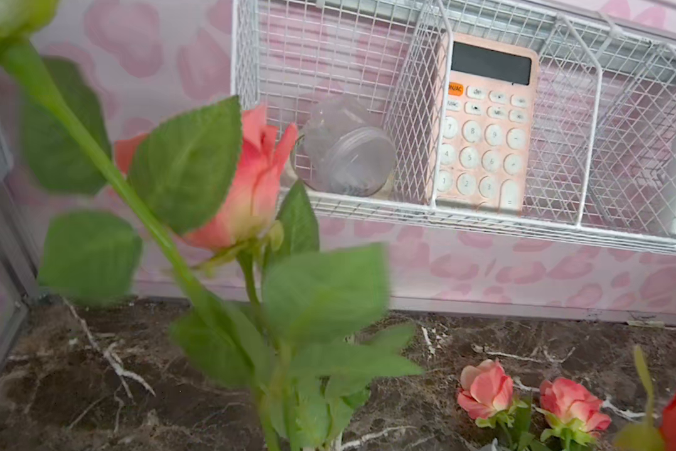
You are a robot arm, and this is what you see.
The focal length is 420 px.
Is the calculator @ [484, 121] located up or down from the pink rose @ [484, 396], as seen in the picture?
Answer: up
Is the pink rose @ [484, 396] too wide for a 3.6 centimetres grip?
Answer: yes
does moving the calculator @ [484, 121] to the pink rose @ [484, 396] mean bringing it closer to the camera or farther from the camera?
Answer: farther
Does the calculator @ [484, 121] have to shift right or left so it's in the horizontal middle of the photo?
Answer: left
